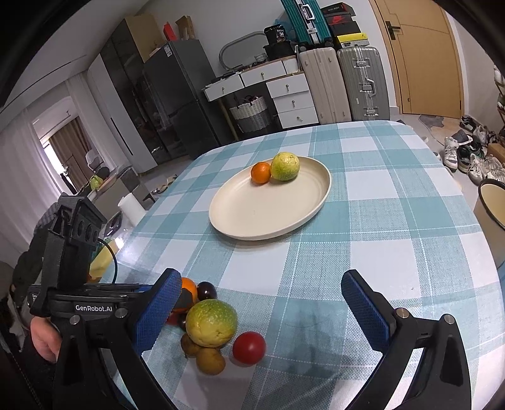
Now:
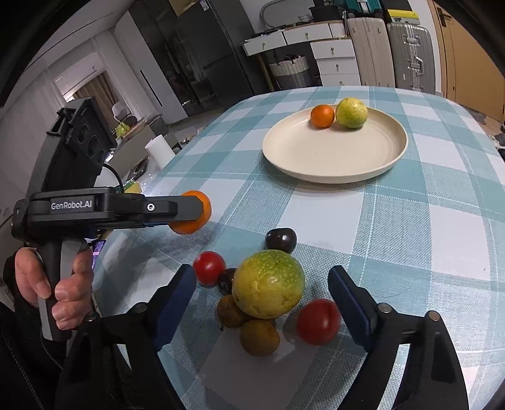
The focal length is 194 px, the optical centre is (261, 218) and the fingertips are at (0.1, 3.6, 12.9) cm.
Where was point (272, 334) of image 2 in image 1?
[217, 358]
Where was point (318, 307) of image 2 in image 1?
[245, 337]
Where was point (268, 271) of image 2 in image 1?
[204, 314]
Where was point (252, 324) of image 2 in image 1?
[202, 351]
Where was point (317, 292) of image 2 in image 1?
[249, 327]
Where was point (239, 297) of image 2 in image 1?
[189, 333]
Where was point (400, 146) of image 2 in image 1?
[324, 192]
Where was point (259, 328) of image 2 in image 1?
[207, 353]
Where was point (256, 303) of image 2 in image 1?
[200, 336]
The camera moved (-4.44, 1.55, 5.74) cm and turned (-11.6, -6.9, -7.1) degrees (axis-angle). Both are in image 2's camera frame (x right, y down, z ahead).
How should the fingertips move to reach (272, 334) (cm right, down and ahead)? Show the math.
Same point in image 1: (217, 358)
Lens distortion: too large to triangulate
Depth by eye ≈ 11.5 cm
Right of the camera ≈ 0.7 cm
Down from the camera ≈ 7.9 cm
From the fingertips = (right, down, depth) - fingertips = (0.7, 7.9, 11.5) - (0.1, 3.6, 12.9) = (0.6, 4.3, -1.4) cm
Is that point where the fingertips would close? no
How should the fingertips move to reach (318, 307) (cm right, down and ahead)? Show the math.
Same point in image 1: (245, 337)
Lens distortion: too large to triangulate
Depth by eye ≈ 11.4 cm
Right of the camera ≈ 3.7 cm
Down from the camera ≈ 5.8 cm
From the fingertips = (right, down, depth) - fingertips = (3.7, 5.8, 11.4) - (0.1, 3.6, 12.9) = (3.6, 2.2, -1.5) cm
Is that point where the fingertips would close? maybe
